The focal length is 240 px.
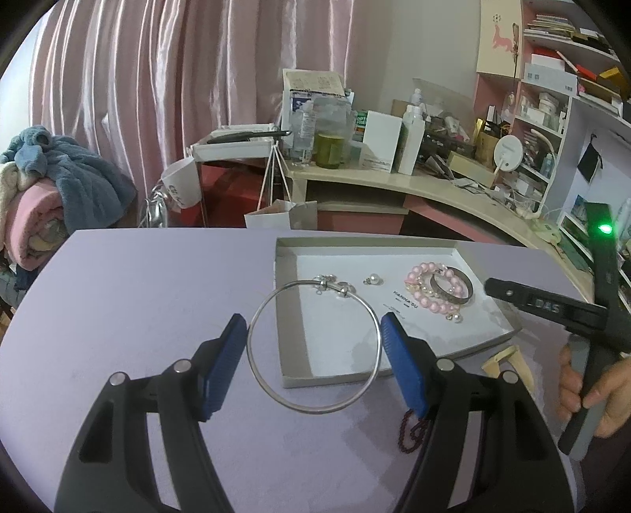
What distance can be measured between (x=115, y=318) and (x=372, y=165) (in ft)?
2.462

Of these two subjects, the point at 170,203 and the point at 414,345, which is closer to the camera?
the point at 414,345

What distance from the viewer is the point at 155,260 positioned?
0.951 feet

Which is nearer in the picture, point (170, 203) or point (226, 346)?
point (226, 346)

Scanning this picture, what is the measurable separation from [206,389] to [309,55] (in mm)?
1046

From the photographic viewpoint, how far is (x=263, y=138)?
1.823 ft

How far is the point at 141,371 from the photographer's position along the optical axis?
169 millimetres

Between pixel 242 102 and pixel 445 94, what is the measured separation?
0.886 meters

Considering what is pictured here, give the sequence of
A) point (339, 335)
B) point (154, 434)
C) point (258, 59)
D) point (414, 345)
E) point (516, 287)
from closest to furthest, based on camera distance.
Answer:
point (414, 345)
point (154, 434)
point (516, 287)
point (339, 335)
point (258, 59)

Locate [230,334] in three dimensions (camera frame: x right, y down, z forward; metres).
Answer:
(-0.036, 0.033, 0.095)

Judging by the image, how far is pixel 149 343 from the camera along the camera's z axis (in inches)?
7.66

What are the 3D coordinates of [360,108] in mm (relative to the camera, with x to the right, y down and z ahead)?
(194, -630, 870)

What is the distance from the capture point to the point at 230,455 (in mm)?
131

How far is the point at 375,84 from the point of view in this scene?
801 mm

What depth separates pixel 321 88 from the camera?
63.6cm

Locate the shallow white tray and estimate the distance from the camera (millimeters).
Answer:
(290, 315), 247 millimeters

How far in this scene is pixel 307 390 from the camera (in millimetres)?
187

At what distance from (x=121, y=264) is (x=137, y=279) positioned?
0.056m

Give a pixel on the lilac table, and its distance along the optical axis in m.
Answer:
(138, 284), 0.251 m
